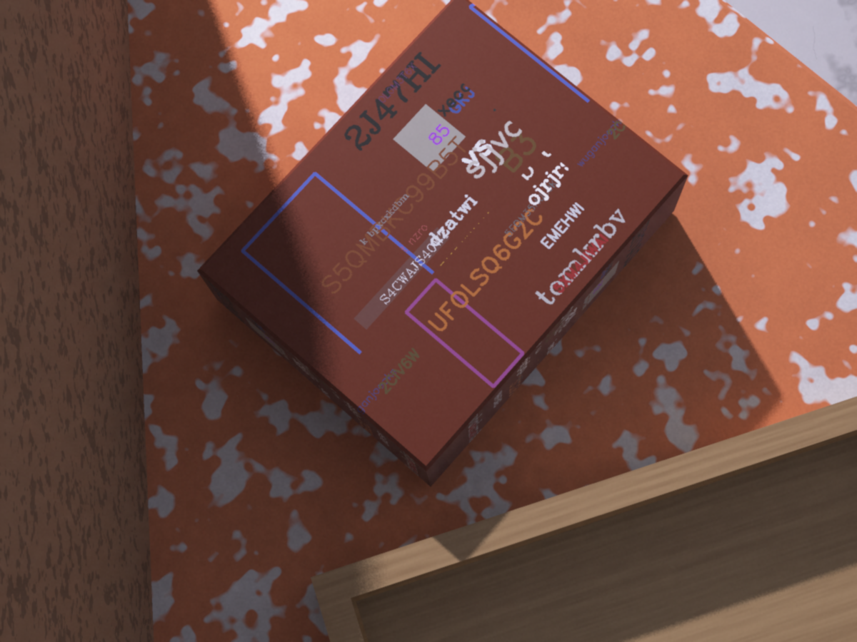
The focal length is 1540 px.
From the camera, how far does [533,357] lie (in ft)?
1.13

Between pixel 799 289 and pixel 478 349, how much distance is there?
0.08 meters

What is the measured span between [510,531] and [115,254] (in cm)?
10.8

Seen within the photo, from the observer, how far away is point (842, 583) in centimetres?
34.7

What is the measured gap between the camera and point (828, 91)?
37.7 cm

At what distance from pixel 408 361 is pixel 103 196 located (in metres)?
0.08

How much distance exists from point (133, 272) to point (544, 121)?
0.10 meters

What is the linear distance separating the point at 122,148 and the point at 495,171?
90 millimetres

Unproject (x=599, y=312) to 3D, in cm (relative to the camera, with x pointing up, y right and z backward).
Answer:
(0.2, 4.1, -36.6)

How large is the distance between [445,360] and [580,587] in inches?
2.41

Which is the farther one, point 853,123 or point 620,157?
point 853,123

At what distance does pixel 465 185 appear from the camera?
0.34m

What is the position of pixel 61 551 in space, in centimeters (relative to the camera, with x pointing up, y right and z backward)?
(-4.2, -6.7, -28.0)

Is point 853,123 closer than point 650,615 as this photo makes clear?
No

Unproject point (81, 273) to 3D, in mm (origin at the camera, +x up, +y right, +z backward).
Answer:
(10, -71, -314)

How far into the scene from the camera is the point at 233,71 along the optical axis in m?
0.38

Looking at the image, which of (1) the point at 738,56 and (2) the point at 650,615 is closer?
(2) the point at 650,615

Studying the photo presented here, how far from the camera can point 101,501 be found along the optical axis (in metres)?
0.31

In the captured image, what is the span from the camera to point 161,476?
361 millimetres

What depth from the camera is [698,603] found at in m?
0.35

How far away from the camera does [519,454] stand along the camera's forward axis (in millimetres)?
359
